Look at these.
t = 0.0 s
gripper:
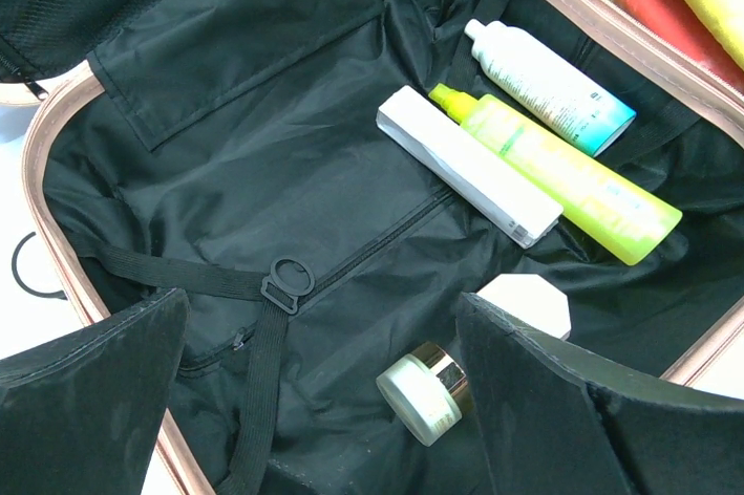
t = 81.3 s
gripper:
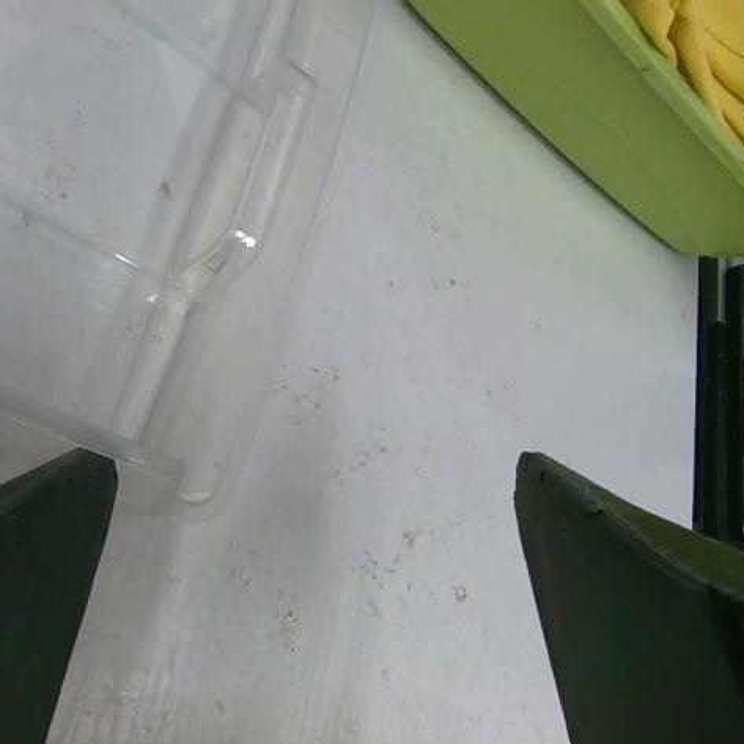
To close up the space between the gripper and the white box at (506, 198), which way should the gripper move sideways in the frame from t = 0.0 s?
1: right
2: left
1: right
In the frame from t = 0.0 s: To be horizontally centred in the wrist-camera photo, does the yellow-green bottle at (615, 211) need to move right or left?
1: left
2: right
1: left
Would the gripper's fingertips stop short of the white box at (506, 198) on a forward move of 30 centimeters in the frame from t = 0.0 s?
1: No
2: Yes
1: No
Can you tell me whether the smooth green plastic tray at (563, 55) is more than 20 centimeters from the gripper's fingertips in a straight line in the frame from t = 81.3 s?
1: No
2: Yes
2: Yes
